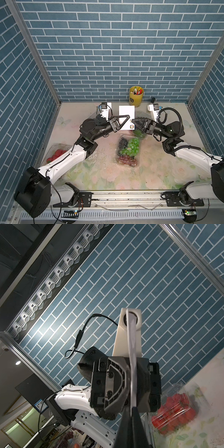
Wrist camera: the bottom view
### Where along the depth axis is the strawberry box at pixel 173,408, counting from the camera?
480 millimeters

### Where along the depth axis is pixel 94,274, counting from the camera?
712 millimeters

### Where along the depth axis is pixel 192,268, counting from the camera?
626 millimeters

